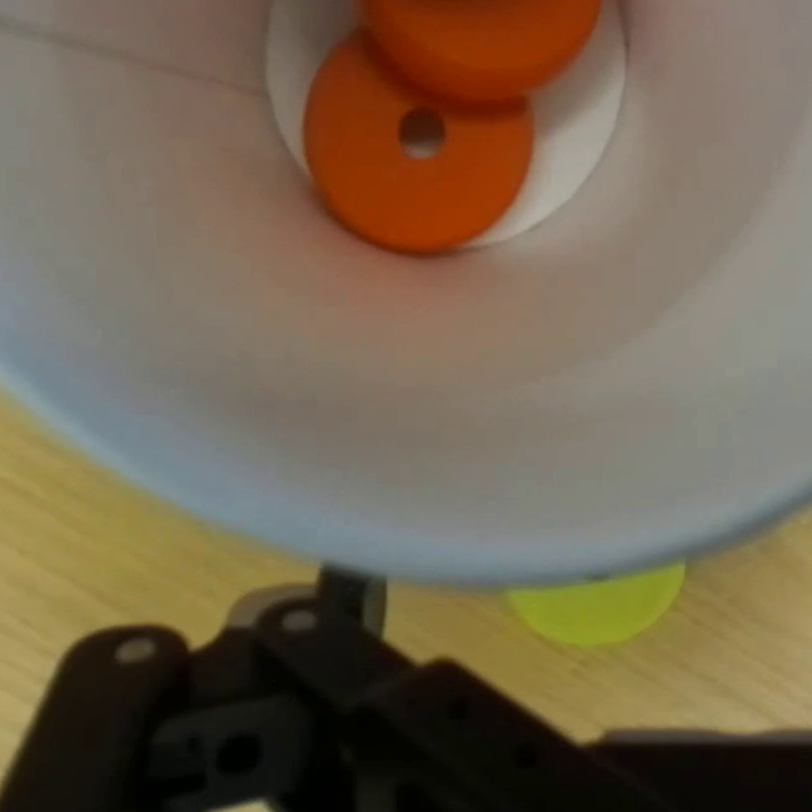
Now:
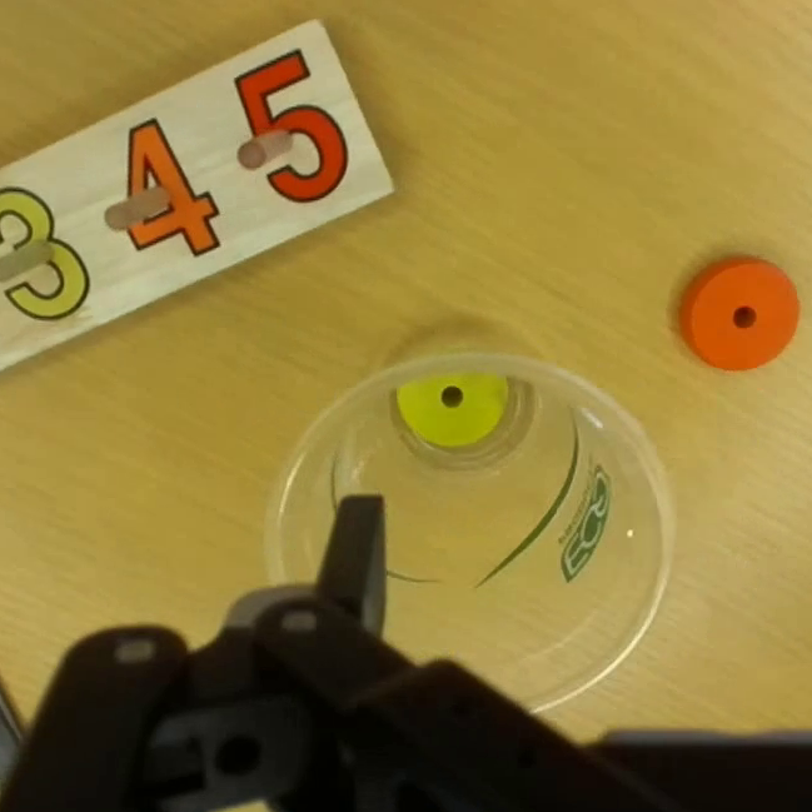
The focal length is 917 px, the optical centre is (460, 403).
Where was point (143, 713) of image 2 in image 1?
on the gripper
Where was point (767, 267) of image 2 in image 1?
out of view
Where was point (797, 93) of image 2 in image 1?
out of view
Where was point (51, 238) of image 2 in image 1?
out of view
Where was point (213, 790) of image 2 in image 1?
on the gripper
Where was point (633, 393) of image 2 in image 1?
out of view
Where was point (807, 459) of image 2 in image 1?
out of view
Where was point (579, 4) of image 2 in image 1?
out of view
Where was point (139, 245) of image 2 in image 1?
out of view
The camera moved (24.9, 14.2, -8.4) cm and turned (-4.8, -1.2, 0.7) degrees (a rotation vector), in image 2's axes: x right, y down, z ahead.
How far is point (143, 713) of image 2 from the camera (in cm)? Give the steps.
In image 1: it moves with the camera, so can't triangulate
Estimated depth ≈ 9.6 cm
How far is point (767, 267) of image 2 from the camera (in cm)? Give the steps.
In image 1: out of view, so can't triangulate
Estimated depth ≈ 29.4 cm
